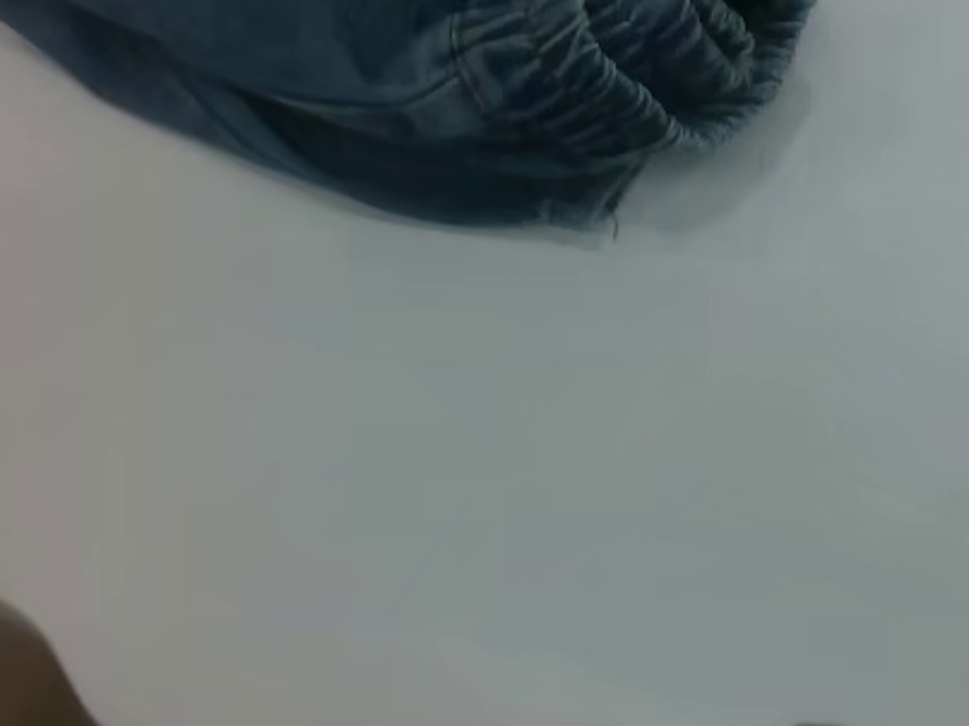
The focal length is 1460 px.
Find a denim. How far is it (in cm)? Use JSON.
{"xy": [441, 32], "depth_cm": 45.9}
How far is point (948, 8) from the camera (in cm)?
55.6
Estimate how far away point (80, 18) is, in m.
0.52
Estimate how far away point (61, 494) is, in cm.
45.6
